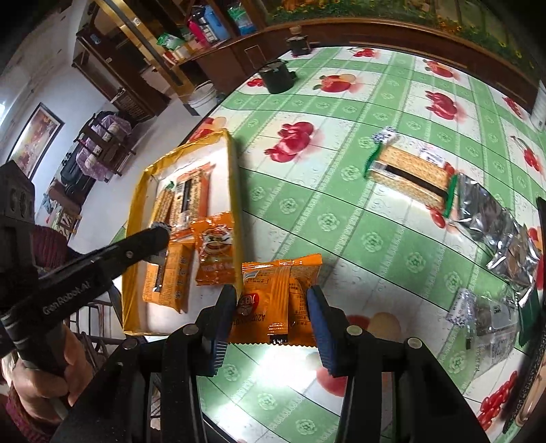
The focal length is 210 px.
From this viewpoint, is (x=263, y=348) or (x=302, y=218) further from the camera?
(x=302, y=218)

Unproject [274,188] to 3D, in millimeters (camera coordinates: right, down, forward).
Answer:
(6, -59, 261)

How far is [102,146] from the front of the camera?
2.006 metres

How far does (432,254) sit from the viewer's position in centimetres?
16.0

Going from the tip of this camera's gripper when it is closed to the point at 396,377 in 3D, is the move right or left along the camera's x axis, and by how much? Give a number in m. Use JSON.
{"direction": "right", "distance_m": 0.048}

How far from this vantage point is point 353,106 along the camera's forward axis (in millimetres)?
271

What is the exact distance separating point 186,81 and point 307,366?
236.2 cm

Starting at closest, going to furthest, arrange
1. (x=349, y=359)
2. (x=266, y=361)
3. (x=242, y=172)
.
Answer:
(x=349, y=359), (x=266, y=361), (x=242, y=172)

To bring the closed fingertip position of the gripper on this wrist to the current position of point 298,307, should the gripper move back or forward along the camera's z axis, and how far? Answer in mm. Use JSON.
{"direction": "back", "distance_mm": 23}

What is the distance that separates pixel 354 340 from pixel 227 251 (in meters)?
0.185

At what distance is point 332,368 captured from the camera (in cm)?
6.3

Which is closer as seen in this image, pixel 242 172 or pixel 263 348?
pixel 263 348

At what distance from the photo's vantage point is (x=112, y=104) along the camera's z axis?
109.52 inches

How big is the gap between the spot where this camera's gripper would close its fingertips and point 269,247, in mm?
105

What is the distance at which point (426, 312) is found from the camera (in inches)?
5.65

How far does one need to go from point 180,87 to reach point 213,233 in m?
2.351

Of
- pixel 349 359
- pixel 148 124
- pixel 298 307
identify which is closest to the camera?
pixel 349 359

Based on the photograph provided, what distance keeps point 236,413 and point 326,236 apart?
0.223m

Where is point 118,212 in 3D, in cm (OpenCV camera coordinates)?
(-180.3, -26.5, 201.0)

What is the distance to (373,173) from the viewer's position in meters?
0.202

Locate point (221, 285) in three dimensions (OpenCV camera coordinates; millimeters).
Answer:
(-56, 59, 234)

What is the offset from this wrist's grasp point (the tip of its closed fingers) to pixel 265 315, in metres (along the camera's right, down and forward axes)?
(-0.003, 0.006, -0.025)

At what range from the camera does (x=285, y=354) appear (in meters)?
0.180

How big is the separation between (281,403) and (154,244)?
19.0cm

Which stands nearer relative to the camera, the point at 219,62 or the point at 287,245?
the point at 287,245

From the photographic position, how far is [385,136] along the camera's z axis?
0.211 meters

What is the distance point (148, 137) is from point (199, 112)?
151.9cm
